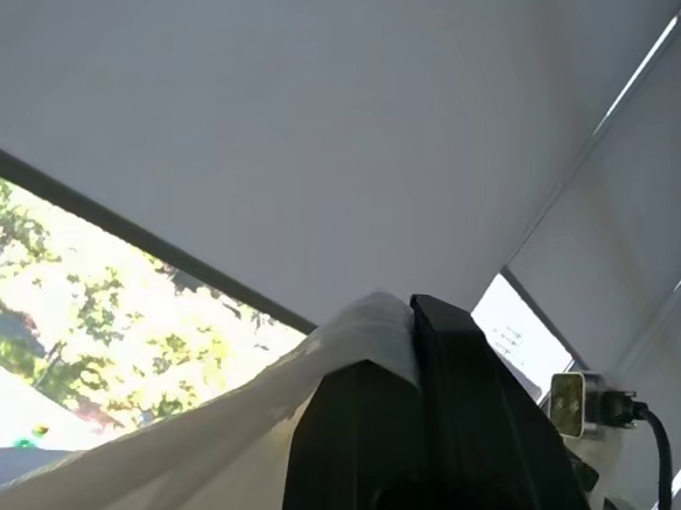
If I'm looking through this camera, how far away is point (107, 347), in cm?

93.9 cm

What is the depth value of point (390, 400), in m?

0.069 m

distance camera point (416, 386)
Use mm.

73 mm

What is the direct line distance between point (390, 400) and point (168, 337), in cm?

97.7 cm

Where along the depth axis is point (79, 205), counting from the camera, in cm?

79.4 cm

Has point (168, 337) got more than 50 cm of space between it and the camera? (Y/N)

Y

